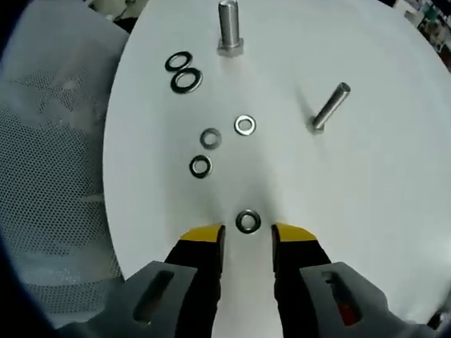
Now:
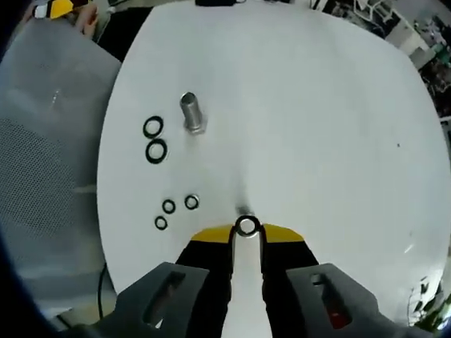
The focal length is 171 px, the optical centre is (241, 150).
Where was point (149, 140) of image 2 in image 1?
[175, 72]
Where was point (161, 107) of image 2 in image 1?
[185, 46]
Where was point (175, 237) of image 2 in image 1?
[224, 183]
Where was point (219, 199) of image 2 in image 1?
[280, 115]
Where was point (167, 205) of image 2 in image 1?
[208, 137]
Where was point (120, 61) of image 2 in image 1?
[128, 32]
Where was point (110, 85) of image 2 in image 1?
[119, 53]
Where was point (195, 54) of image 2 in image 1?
[210, 8]
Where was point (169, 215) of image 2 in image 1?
[211, 152]
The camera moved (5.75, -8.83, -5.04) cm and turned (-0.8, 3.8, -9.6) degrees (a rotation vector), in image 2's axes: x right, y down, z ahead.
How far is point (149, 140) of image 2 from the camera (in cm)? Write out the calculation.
In image 1: (175, 72)
Lens distortion: too large to triangulate
Depth by eye ≈ 21.5 cm
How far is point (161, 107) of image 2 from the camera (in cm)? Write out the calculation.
In image 1: (185, 46)
Lens distortion: too large to triangulate
Depth by eye ≈ 23.1 cm
